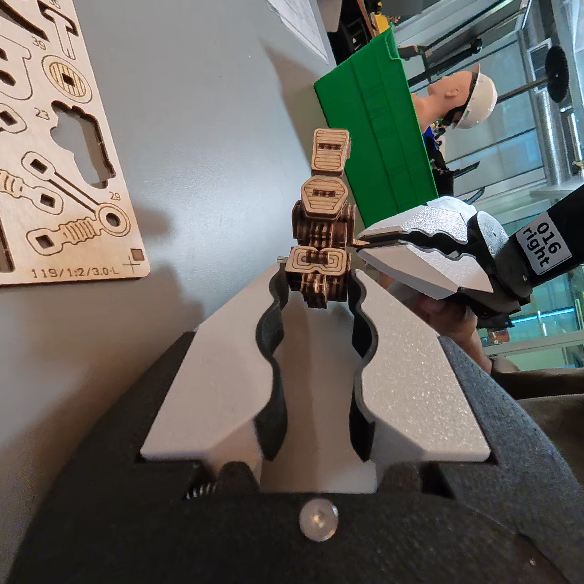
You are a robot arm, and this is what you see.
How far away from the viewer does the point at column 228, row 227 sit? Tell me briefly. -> About 17.2 cm.
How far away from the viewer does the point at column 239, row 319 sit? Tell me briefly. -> About 10.1 cm.
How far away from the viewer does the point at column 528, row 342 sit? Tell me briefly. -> About 337.3 cm.
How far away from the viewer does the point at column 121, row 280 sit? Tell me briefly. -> About 11.3 cm.
